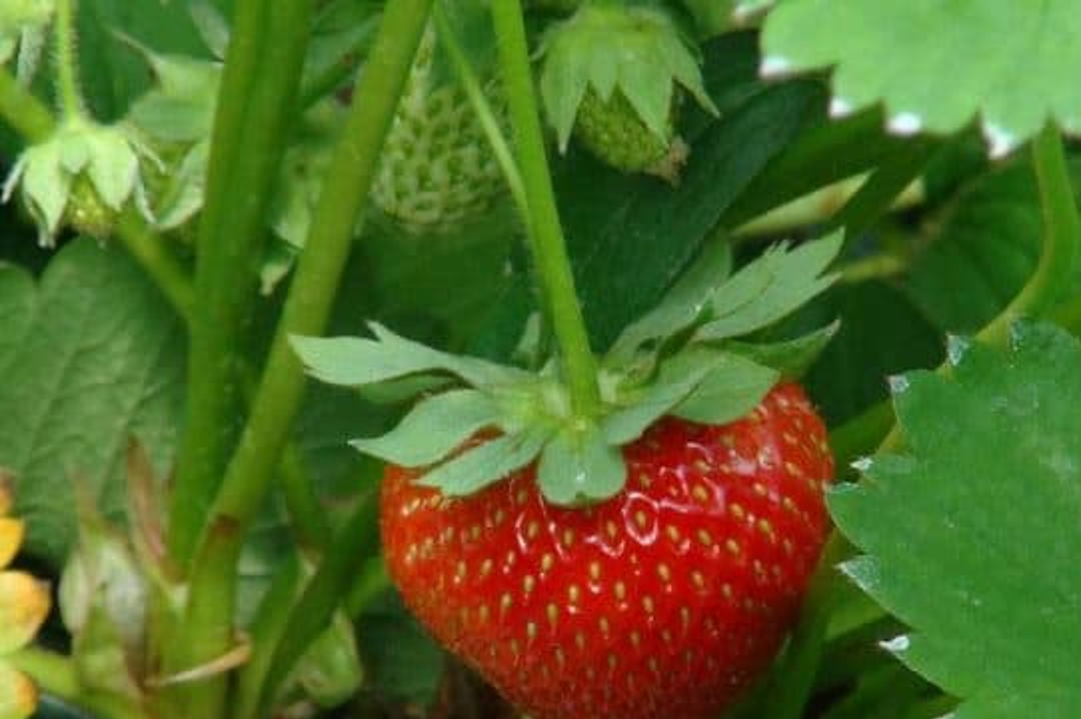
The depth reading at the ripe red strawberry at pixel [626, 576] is 28.1cm.
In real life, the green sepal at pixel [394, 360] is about 2.0cm long.
